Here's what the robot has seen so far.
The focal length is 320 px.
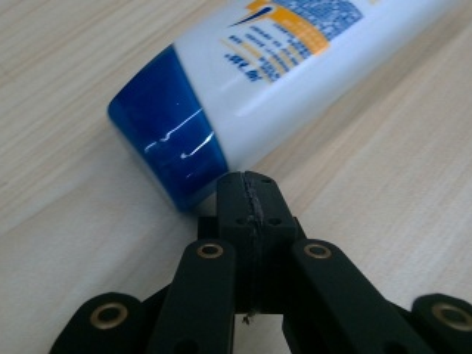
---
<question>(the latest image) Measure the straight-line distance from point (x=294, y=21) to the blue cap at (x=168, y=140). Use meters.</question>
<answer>about 0.059 m</answer>
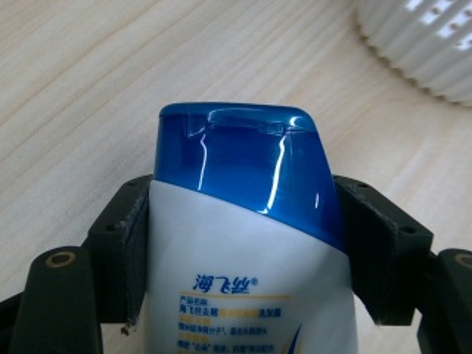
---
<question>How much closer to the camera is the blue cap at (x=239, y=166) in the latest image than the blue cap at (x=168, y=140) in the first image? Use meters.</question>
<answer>0.027 m</answer>
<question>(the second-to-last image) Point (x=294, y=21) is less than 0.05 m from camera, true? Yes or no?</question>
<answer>no</answer>
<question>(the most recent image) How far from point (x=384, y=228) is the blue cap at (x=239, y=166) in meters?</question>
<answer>about 0.035 m</answer>
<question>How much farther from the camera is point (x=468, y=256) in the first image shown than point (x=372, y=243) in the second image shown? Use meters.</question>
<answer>0.047 m</answer>
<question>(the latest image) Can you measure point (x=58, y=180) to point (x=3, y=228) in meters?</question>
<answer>about 0.028 m</answer>
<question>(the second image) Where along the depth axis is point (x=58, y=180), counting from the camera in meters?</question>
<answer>about 0.128 m</answer>
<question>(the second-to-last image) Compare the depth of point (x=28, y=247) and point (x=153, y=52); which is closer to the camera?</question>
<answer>point (x=28, y=247)</answer>
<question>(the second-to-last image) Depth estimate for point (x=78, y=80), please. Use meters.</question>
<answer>about 0.137 m</answer>
